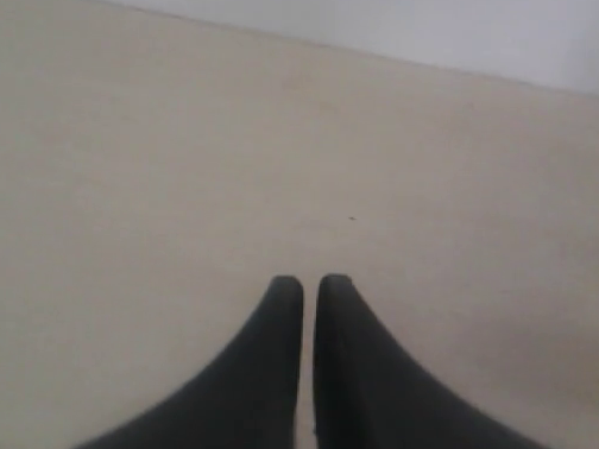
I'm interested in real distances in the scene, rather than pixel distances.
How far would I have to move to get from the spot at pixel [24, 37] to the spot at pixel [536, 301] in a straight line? 514 millimetres.
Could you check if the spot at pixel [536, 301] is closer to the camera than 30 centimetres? Nope.
